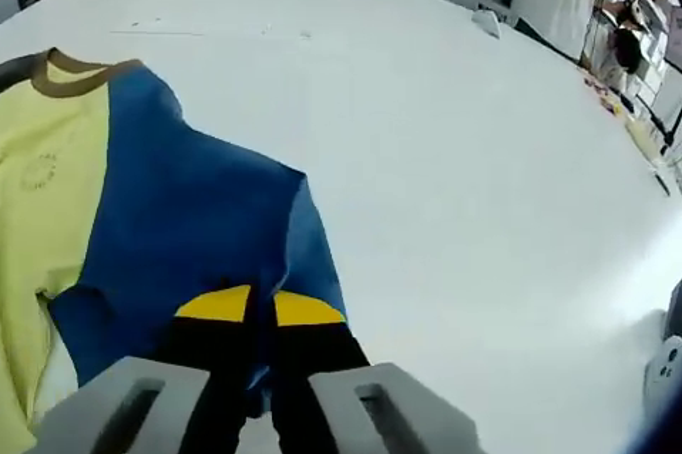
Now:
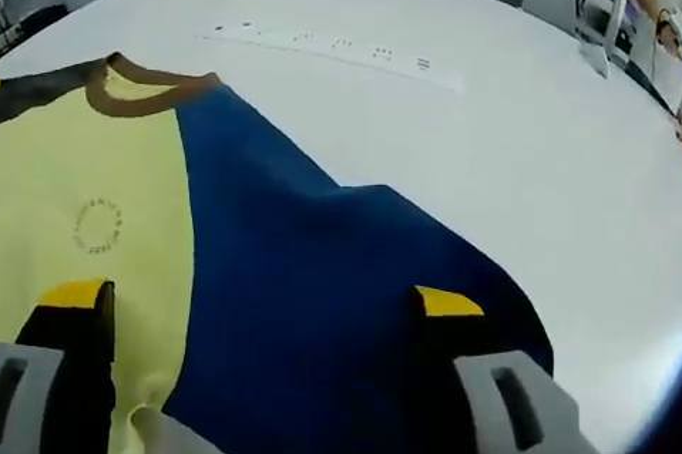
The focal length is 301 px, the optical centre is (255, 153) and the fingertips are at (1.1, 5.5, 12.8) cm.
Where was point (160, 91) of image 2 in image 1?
[93, 73]
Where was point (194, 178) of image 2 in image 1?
[114, 133]
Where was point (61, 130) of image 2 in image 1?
[12, 113]
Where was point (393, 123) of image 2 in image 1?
[278, 78]
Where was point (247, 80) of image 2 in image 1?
[162, 64]
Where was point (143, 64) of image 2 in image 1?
[75, 57]
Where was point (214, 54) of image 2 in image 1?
[134, 46]
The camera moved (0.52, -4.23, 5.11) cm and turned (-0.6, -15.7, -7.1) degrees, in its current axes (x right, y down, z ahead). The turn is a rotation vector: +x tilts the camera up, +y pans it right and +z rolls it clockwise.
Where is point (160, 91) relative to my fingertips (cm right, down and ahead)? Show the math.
In image 1: (93, 73)
Lens distortion: too large to triangulate
Depth by eye ≈ 23.0 cm
Right of the camera ≈ -7.7 cm
Down from the camera ≈ -5.0 cm
Offset = (right, down, depth) - fingertips = (-7.7, -5.0, 23.0) - (1.1, 5.5, 12.8) = (-8.8, -10.5, 10.2) cm
Between the fingers? no
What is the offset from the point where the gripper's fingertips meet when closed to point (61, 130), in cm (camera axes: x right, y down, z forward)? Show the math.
In image 1: (12, 113)
Lens distortion: too large to triangulate
Depth by eye ≈ 20.9 cm
Right of the camera ≈ -15.9 cm
Down from the camera ≈ -1.9 cm
Offset = (right, down, depth) - fingertips = (-15.9, -1.9, 20.9) - (1.1, 5.5, 12.8) = (-17.0, -7.4, 8.1) cm
Between the fingers? no
